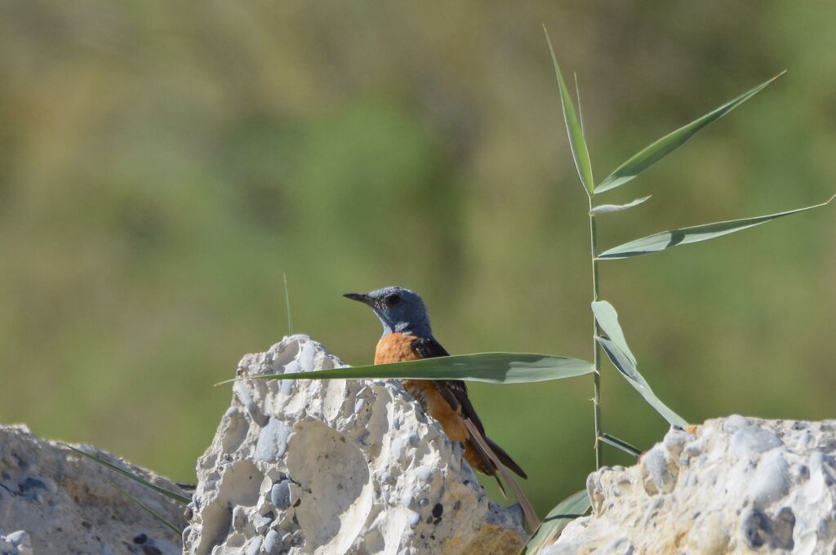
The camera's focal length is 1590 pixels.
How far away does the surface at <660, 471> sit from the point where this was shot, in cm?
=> The range from the camera to the surface at <660, 471> is 81.6 centimetres.
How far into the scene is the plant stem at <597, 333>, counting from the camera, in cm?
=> The camera sees the plant stem at <597, 333> at a depth of 94.7 centimetres.
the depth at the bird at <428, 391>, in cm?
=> The camera sees the bird at <428, 391> at a depth of 118.0 centimetres.
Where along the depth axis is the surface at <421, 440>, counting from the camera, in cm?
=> The surface at <421, 440> lies at roughly 91.5 centimetres from the camera.
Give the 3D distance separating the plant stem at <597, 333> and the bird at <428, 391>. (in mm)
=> The estimated distance from the bird at <428, 391> to the plant stem at <597, 333> is 258 millimetres.
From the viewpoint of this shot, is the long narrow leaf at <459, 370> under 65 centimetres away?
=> No.
